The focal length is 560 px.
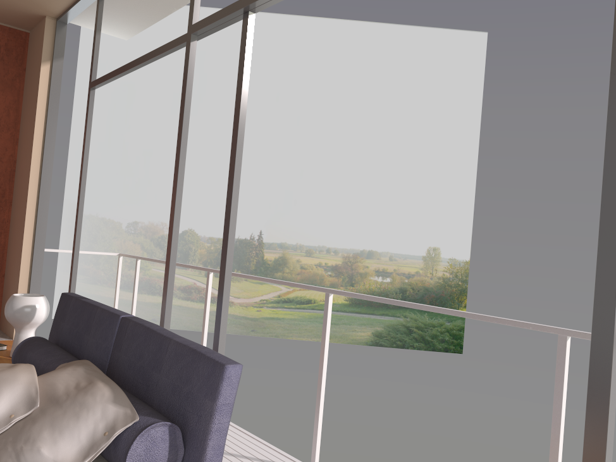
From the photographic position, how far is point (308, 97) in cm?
2206

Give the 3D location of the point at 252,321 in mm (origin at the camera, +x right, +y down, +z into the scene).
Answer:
(-2171, 3524, 21814)

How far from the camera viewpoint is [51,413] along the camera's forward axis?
176 cm

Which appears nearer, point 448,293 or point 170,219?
point 170,219

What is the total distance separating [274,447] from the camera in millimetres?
3396

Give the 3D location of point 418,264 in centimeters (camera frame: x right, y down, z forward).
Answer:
(431, 130, 2185)

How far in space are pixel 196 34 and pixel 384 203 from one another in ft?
63.3

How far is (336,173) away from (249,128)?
3852 mm

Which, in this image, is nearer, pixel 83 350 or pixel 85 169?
pixel 83 350

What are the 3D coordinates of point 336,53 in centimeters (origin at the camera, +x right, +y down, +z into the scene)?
(111, -700, 2211)

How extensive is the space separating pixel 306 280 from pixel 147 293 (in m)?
6.19

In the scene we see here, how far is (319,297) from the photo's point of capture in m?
21.8

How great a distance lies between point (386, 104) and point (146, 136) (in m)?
9.49

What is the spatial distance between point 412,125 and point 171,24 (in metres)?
10.3

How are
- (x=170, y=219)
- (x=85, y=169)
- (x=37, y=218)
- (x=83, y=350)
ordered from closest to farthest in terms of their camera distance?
(x=83, y=350) < (x=170, y=219) < (x=85, y=169) < (x=37, y=218)

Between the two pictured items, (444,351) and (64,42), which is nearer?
(64,42)

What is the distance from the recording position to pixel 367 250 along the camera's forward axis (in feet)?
71.8

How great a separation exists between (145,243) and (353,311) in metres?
8.50

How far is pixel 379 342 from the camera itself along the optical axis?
21772 mm

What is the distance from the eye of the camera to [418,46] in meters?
22.1

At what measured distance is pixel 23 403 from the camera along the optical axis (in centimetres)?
182

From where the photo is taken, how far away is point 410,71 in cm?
2207

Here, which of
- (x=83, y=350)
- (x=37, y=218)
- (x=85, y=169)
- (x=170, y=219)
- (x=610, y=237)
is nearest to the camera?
(x=610, y=237)
